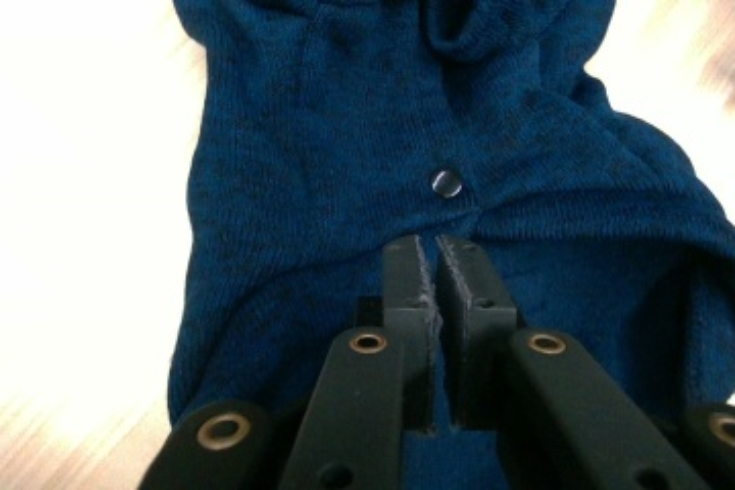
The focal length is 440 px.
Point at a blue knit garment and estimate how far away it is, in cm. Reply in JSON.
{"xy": [372, 92], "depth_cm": 18.7}
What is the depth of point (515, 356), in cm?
7.0
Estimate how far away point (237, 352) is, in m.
0.14
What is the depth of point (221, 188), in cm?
16.3
